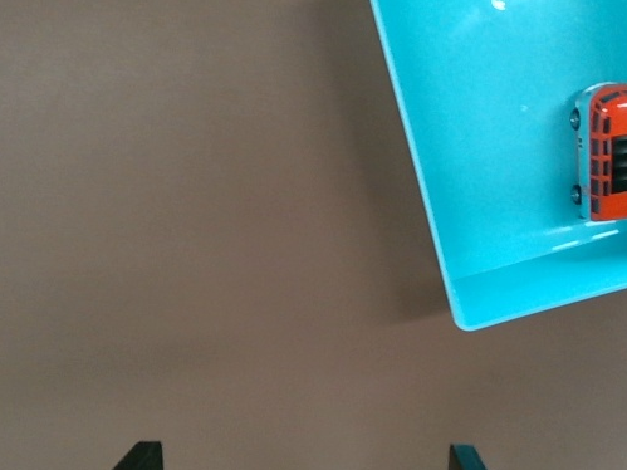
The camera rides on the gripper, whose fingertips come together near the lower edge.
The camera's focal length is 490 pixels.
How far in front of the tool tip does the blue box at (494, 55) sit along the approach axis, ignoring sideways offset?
~0.312 metres
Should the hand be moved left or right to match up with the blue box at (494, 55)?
right
